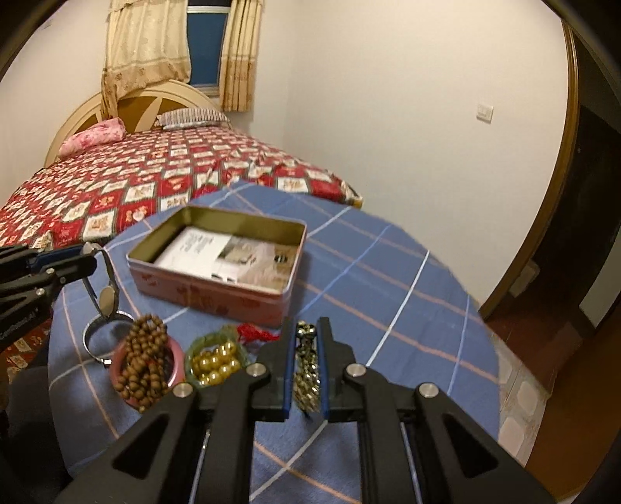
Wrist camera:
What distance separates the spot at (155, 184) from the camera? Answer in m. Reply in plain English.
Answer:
The depth of the spot at (155, 184) is 0.482 meters.
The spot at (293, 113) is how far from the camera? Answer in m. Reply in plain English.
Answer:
The distance between the lens and the spot at (293, 113) is 2.084 meters.
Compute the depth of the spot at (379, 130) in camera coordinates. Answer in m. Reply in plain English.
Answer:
From the lens, the spot at (379, 130) is about 1.353 meters away.
